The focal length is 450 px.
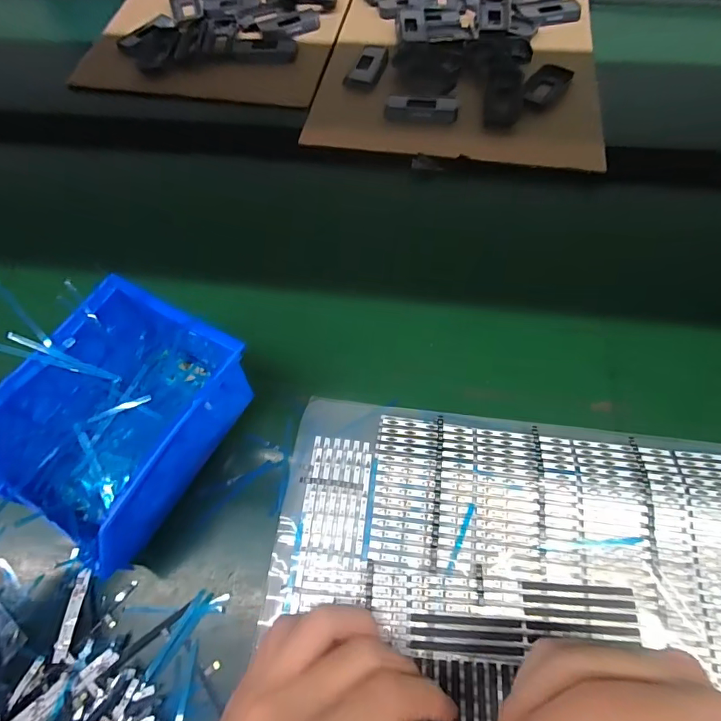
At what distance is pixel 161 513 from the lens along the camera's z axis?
278 mm

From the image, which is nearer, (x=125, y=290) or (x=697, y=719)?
(x=697, y=719)

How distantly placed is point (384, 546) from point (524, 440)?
114 mm

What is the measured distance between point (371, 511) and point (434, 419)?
0.076 m

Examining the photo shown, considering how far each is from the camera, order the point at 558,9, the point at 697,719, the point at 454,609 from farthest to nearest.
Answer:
the point at 558,9 → the point at 454,609 → the point at 697,719

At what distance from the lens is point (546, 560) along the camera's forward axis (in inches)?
10.49

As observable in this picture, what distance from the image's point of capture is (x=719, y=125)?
0.540 meters

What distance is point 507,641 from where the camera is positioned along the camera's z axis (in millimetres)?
250

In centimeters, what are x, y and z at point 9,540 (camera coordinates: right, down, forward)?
(-22.1, 11.3, 28.6)

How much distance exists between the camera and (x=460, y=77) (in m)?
0.487

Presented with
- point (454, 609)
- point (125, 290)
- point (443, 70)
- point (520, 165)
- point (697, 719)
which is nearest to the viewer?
point (697, 719)

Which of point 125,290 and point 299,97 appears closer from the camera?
point 125,290

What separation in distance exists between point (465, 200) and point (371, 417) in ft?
0.882

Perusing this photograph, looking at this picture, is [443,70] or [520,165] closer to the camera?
[520,165]

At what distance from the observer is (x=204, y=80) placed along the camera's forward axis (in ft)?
1.752

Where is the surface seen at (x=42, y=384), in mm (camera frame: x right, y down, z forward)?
(-188, 14, 268)

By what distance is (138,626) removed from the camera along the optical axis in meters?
0.264

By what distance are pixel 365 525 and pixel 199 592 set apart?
106 mm

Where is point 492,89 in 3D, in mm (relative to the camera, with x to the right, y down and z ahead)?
(137, -281, 471)

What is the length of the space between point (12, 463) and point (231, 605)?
15.4 cm

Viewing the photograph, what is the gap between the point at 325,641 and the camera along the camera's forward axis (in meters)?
0.213

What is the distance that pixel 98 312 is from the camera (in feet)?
0.927

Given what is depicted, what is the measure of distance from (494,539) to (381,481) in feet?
0.248
